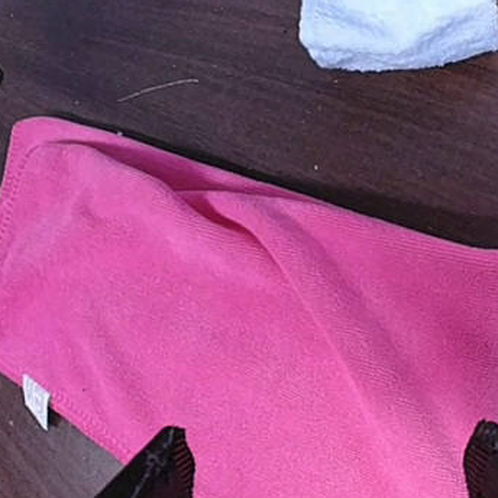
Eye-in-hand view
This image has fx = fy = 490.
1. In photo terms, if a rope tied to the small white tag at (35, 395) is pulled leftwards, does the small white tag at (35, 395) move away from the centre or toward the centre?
away from the centre
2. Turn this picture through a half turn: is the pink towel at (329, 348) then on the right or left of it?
left
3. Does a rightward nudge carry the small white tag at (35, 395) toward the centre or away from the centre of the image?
toward the centre
